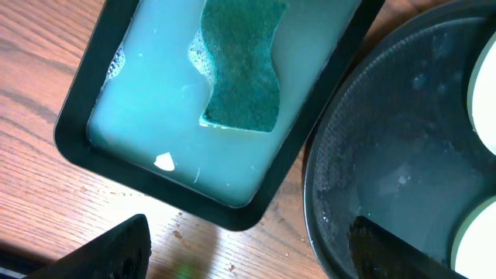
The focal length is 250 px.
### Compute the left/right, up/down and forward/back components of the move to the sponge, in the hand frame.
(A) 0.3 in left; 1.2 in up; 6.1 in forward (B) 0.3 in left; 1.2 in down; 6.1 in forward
(A) 0.3 in left; 1.2 in up; 6.1 in forward

